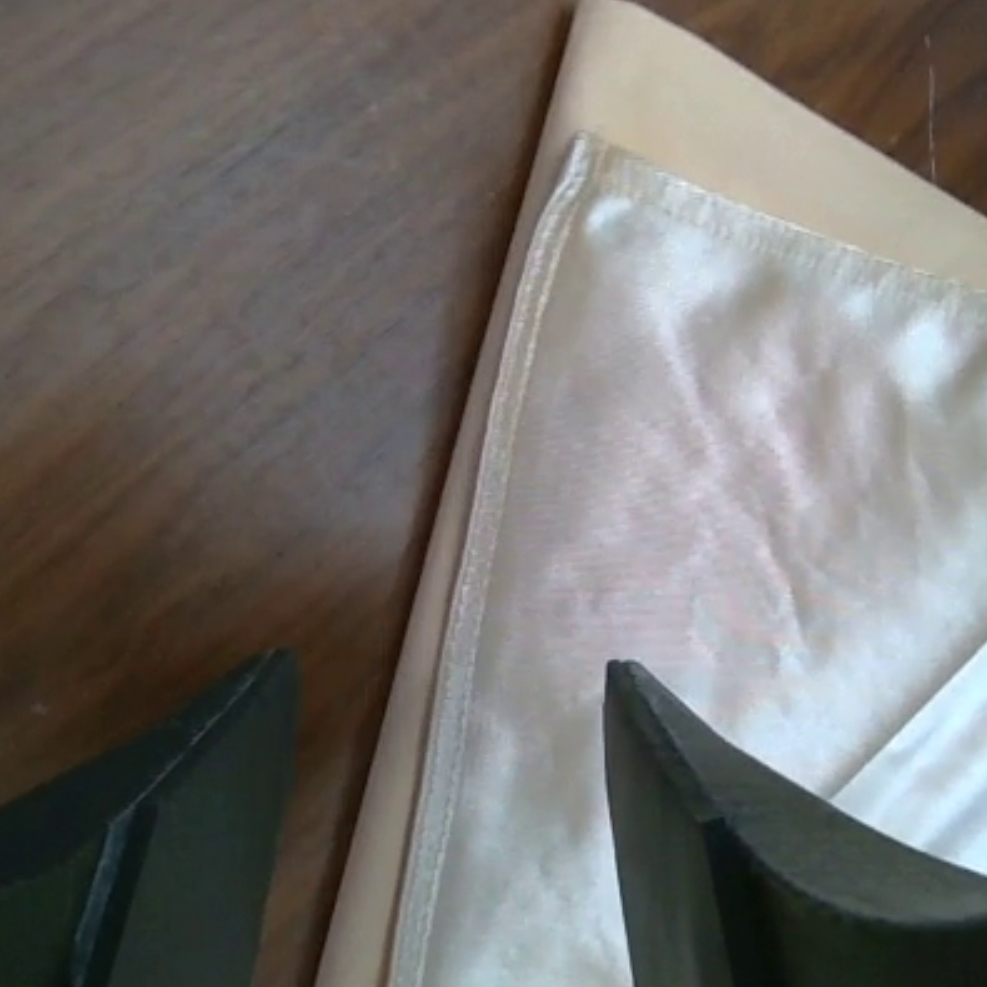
the cloth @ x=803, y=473 lateral offset from jaws = right 7.7cm
the cloth along-axis offset from fingertips = 7.3cm
